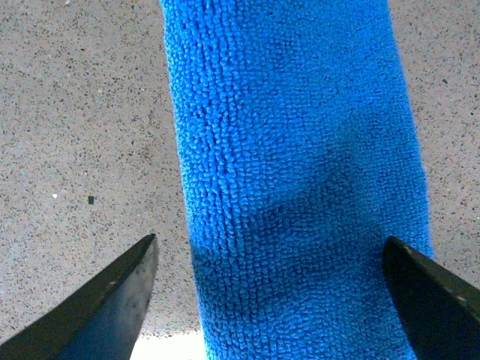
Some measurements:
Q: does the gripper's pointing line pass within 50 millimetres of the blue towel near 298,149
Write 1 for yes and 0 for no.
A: 1
